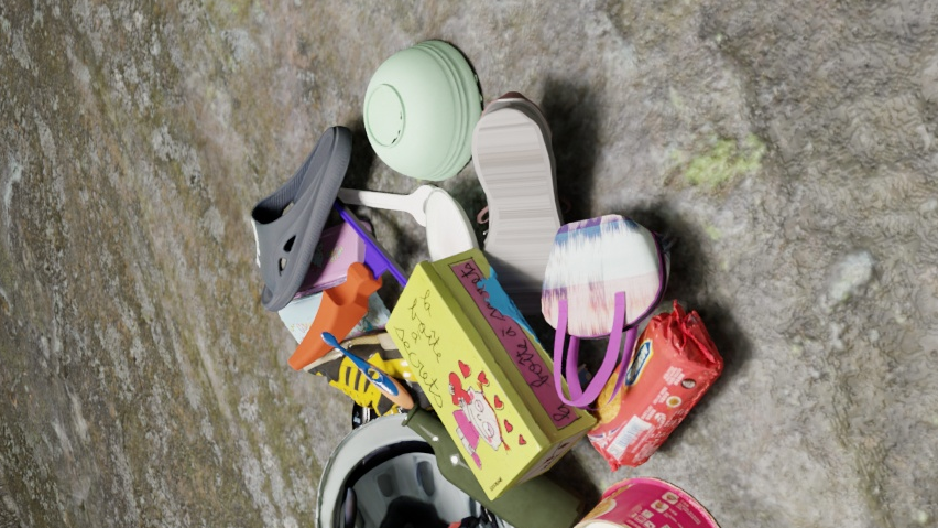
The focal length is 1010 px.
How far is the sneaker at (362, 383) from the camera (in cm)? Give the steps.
Opposite edges: (305, 368), (429, 406)
Actual span parallel to the image plane ≈ 16.0 cm
Span in pixels = √((429 - 305)² + (406 - 368)²) = 130 px
Depth = focal length · actual span / span in pixels = 1010 · 16.0 / 130 = 124.3 cm
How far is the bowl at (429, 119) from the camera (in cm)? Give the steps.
Opposite edges: (426, 40), (426, 181)
Actual span parallel to the image plane ≈ 15.4 cm
Span in pixels = 181 - 40 = 141 px
Depth = focal length · actual span / span in pixels = 1010 · 15.4 / 141 = 110.3 cm
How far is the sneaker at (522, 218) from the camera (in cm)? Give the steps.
Opposite edges: (507, 92), (539, 316)
Actual span parallel to the image plane ≈ 22.5 cm
Span in pixels = √((539 - 507)² + (316 - 92)²) = 226 px
Depth = focal length · actual span / span in pixels = 1010 · 22.5 / 226 = 100.6 cm
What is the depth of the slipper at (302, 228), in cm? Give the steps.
Opposite edges: (338, 125), (267, 310)
Actual span parallel to the image plane ≈ 24.6 cm
Span in pixels = √((338 - 267)² + (310 - 125)²) = 198 px
Depth = focal length · actual span / span in pixels = 1010 · 24.6 / 198 = 125.5 cm
